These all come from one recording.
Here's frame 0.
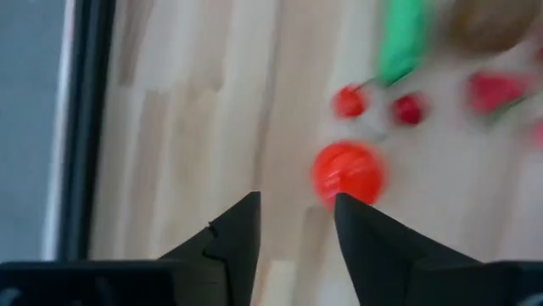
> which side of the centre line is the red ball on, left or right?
right
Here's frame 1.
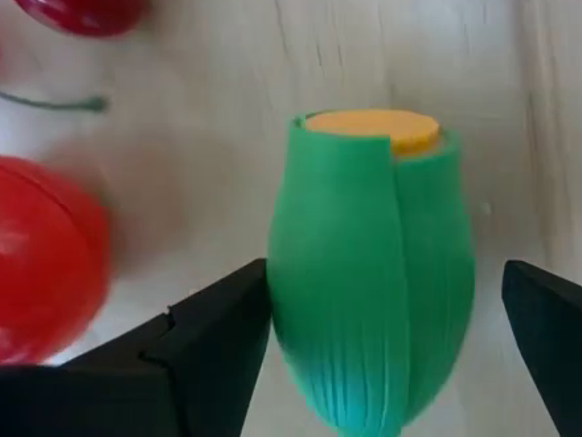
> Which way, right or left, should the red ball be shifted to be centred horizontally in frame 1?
right
